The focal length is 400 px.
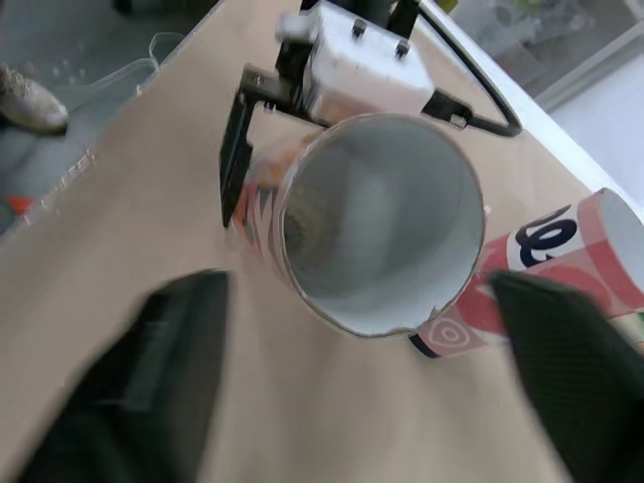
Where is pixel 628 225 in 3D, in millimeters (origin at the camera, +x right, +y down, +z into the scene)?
(171, -10, 219)

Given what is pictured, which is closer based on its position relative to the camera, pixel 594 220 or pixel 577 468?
pixel 577 468

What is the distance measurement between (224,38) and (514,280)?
1.052 feet

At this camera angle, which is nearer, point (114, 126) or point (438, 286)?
point (438, 286)

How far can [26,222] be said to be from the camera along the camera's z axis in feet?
0.63

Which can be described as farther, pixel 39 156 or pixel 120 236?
pixel 39 156

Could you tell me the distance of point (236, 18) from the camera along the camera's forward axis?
344 millimetres

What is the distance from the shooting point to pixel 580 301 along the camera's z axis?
0.07 m

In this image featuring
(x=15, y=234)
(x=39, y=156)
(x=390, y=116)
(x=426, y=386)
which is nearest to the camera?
(x=390, y=116)

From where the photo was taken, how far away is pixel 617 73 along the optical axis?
1.02 metres

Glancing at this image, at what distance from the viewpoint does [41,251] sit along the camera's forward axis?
191 millimetres

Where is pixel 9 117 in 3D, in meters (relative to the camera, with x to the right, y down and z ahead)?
(-0.755, -0.301, 0.931)

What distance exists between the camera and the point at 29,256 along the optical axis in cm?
18.7

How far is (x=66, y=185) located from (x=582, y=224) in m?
0.28

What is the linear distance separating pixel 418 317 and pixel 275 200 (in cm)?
7.0

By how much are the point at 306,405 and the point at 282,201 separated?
0.478 ft

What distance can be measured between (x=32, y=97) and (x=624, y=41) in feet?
4.79

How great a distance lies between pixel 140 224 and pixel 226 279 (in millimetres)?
145

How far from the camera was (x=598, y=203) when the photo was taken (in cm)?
20.3

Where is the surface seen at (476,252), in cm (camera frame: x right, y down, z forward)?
(5.8, 0.3, 14.9)

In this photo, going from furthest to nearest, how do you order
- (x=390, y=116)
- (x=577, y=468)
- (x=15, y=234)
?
(x=15, y=234) > (x=390, y=116) > (x=577, y=468)

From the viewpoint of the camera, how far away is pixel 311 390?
232 millimetres

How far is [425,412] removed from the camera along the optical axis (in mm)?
273
